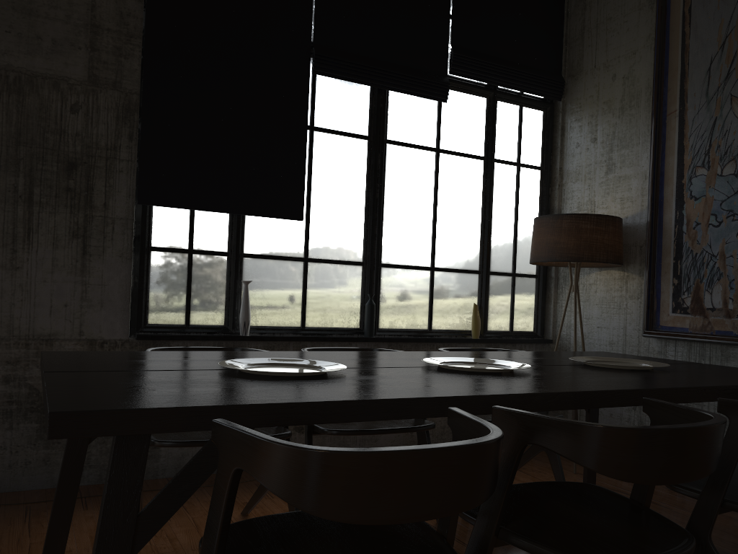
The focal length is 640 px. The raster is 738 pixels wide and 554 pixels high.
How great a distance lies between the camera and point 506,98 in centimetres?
590

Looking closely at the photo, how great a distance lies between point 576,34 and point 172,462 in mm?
5173

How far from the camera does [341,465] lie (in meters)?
1.37

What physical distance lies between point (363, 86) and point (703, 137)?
263cm

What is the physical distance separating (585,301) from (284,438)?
140 inches

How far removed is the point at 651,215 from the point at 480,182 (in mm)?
1486

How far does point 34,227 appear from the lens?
4052mm

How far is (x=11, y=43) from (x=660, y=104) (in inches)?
184

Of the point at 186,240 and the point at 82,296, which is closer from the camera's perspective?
the point at 82,296

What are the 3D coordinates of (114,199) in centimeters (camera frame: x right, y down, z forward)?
(-170, -66, 427)

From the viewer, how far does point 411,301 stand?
5.49 m

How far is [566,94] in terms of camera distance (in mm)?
6111

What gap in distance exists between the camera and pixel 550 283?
6.15 meters

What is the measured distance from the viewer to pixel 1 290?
398 cm

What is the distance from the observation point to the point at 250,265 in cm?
482

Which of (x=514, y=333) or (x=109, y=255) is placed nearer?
(x=109, y=255)

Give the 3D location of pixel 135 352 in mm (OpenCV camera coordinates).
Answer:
(-1143, 268, 3131)

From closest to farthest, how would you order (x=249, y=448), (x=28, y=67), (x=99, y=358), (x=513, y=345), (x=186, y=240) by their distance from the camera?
1. (x=249, y=448)
2. (x=99, y=358)
3. (x=28, y=67)
4. (x=186, y=240)
5. (x=513, y=345)

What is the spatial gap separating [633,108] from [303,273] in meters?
3.12

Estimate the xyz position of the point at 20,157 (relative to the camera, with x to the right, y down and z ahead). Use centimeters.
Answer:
(-219, -88, 401)

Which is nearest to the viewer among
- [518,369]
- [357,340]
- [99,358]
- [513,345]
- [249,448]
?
[249,448]

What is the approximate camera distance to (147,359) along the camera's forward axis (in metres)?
2.84

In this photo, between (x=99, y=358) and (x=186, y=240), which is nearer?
(x=99, y=358)
